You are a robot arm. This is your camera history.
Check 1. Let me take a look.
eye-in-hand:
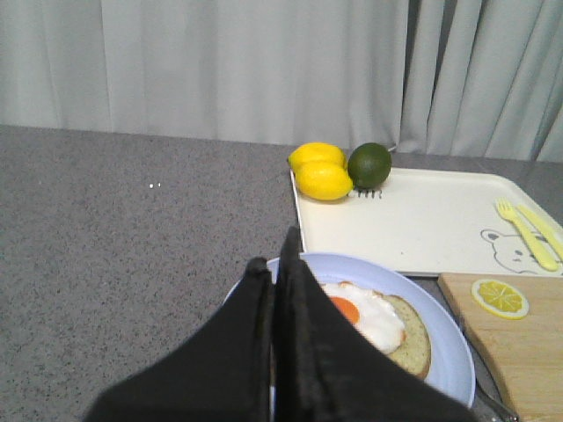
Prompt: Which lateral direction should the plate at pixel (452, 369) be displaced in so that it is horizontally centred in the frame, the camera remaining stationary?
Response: left

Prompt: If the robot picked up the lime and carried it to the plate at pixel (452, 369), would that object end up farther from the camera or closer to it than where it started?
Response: closer

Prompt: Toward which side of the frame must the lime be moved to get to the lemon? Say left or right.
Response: right

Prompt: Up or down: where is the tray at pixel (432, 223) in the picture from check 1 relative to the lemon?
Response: up

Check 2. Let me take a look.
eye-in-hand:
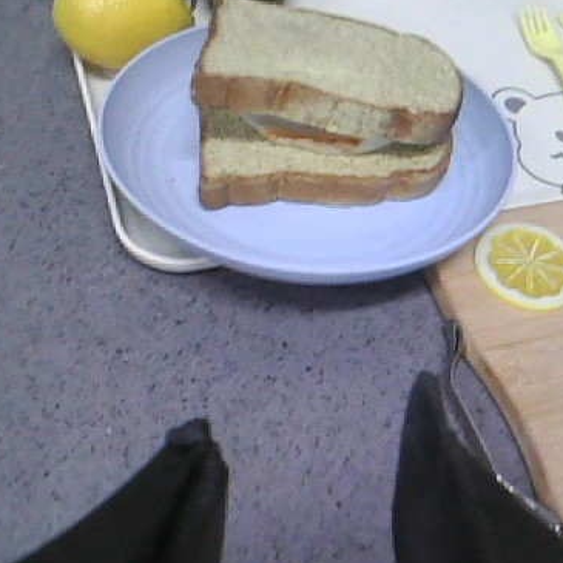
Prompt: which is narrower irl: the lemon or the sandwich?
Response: lemon

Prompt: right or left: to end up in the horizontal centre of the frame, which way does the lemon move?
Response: left

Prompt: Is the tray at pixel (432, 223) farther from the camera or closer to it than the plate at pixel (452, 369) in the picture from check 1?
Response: farther

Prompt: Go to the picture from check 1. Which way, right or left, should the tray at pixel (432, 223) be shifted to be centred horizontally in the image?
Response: left

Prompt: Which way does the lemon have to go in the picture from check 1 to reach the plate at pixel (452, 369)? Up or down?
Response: down

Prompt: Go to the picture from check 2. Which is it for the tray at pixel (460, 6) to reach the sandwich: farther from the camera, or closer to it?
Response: closer

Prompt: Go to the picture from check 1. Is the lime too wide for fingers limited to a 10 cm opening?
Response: no

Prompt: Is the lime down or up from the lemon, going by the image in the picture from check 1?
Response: up

